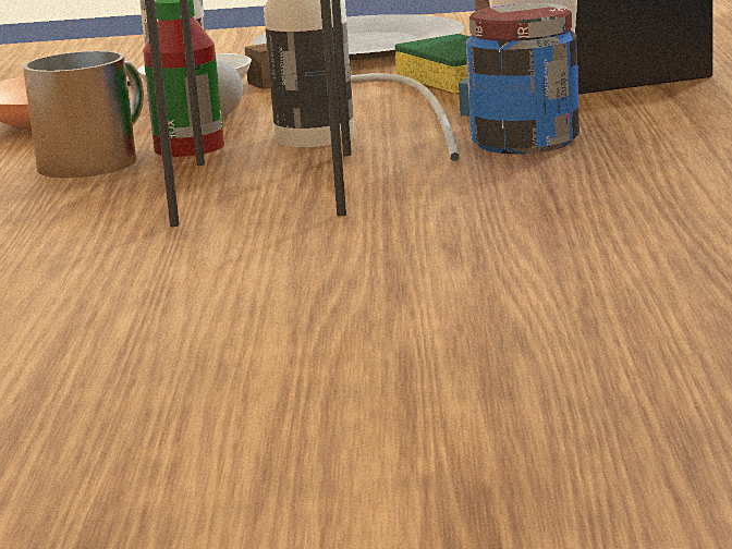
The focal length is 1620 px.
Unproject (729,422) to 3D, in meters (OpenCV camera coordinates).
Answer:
(0.162, 0.066, 0.724)

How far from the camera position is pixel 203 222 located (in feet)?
3.549

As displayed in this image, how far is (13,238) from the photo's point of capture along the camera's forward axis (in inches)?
42.46

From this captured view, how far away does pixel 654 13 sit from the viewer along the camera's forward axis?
1.363m

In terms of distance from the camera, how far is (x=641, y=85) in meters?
1.380

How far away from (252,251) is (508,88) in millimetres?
266

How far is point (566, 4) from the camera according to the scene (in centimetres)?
125.3

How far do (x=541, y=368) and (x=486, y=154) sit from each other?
426 millimetres

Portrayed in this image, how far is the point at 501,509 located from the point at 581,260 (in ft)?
1.045

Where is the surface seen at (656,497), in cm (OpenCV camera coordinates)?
(11.8, 9.0, 66.0)

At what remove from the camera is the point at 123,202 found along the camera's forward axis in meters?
1.145

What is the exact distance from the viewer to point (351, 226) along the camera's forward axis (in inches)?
41.36

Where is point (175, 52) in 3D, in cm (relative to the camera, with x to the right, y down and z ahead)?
(-14.5, -17.0, 123.4)

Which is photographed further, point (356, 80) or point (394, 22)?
point (394, 22)

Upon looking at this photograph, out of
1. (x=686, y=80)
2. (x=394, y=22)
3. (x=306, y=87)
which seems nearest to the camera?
(x=306, y=87)

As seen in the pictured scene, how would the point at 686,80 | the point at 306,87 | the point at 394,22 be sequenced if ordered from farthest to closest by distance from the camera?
the point at 394,22 > the point at 686,80 > the point at 306,87

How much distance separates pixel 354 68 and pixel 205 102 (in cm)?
31.9

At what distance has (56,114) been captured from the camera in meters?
1.207

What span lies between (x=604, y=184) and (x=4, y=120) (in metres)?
0.543

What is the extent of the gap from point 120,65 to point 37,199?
12.8 centimetres

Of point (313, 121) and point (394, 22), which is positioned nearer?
point (313, 121)

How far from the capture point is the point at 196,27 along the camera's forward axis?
49.12 inches
